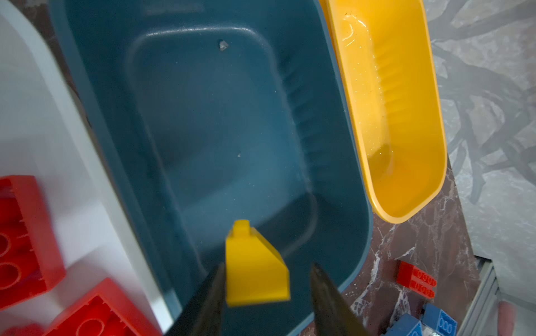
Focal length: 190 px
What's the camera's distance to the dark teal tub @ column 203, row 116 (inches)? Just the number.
6.5
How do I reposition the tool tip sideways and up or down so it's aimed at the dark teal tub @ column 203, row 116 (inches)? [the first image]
left 2.1, up 2.0
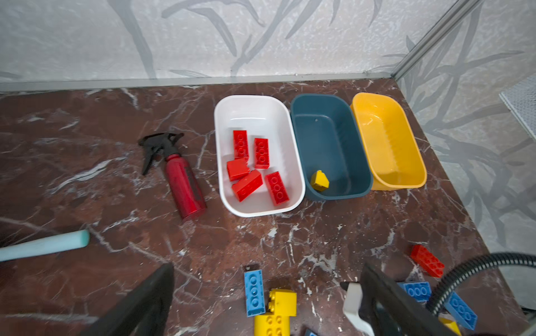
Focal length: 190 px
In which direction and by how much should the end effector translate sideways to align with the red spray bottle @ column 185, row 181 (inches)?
left 5.7
